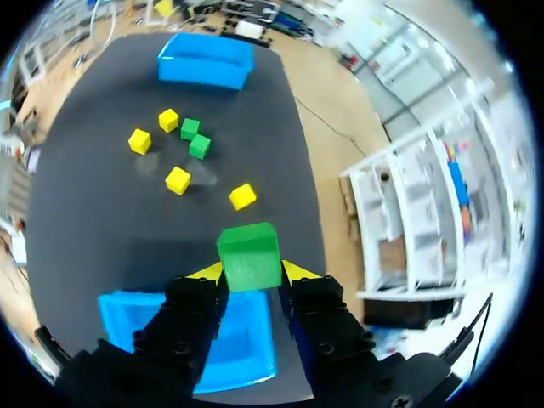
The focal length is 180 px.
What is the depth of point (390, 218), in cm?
106.8
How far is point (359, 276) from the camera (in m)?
1.28
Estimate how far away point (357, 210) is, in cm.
135.0
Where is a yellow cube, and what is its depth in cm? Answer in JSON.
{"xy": [178, 180], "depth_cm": 26.0}
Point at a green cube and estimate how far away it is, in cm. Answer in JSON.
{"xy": [248, 248], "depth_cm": 10.9}
